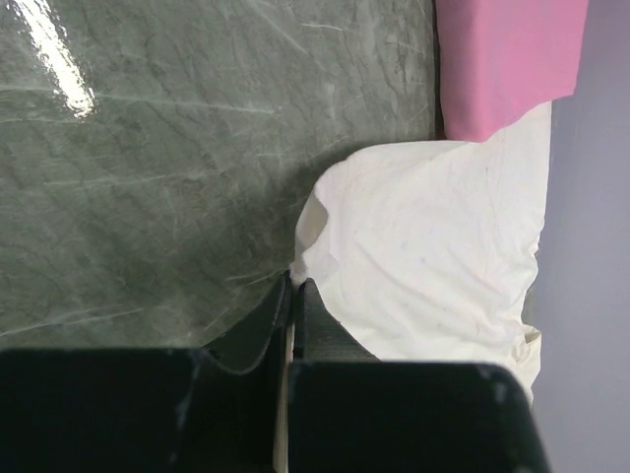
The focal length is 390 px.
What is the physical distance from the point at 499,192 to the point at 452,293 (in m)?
0.122

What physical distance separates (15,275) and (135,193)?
0.060 metres

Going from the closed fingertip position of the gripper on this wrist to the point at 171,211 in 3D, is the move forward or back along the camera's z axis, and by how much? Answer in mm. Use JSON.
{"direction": "forward", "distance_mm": 50}

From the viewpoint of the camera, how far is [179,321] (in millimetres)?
221

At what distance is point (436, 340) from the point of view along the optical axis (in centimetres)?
42.4

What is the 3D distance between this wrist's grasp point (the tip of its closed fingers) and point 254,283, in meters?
0.104

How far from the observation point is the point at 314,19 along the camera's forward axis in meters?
0.219

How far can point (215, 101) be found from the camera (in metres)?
0.197

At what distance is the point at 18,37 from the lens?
143mm

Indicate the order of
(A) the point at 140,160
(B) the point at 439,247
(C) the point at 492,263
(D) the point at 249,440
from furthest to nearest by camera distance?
1. (C) the point at 492,263
2. (B) the point at 439,247
3. (A) the point at 140,160
4. (D) the point at 249,440

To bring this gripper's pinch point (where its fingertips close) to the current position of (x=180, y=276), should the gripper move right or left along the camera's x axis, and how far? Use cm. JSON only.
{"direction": "left", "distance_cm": 6.8}

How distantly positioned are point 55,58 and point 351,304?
240mm

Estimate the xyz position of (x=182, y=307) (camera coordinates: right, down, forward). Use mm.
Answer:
(-75, 39, 220)

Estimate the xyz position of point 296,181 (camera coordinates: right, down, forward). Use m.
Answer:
(-0.011, -0.036, 0.246)

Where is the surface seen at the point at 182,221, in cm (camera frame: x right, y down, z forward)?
(-7.0, -0.9, 20.5)

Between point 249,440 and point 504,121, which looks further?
point 504,121

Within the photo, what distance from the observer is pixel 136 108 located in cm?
17.5

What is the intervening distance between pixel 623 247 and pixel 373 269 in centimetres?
38.7

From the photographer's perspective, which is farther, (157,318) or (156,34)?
(157,318)

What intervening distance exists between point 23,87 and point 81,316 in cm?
10.4

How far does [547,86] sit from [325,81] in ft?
0.814

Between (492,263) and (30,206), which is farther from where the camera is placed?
(492,263)

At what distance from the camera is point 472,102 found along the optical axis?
281mm

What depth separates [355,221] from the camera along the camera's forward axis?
0.933ft

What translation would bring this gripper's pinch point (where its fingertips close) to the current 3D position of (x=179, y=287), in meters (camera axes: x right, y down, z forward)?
(-0.069, 0.009, 0.066)

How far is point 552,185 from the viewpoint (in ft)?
1.687

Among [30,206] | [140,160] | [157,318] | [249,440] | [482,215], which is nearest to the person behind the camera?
[249,440]
